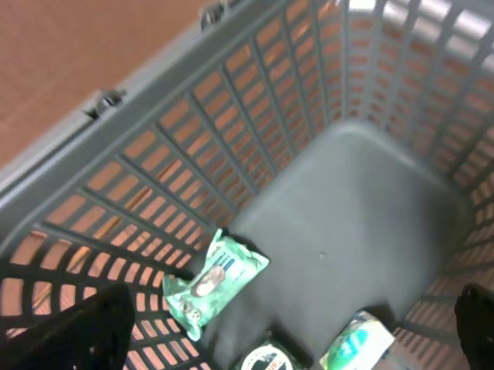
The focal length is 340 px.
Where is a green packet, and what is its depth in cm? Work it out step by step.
Pixel: (199, 297)
Endpoints: (173, 316), (241, 243)
Size in the image = √((241 - 173)² + (316 - 243)²) = 100 px
True size ≈ 11.2 cm
Distance = focal length · true size / size in the image = 340 · 11.2 / 100 = 38.1 cm
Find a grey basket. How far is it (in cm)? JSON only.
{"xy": [448, 189], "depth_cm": 41.7}
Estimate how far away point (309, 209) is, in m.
0.437
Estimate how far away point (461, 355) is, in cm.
21.7
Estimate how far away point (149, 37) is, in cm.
37.1
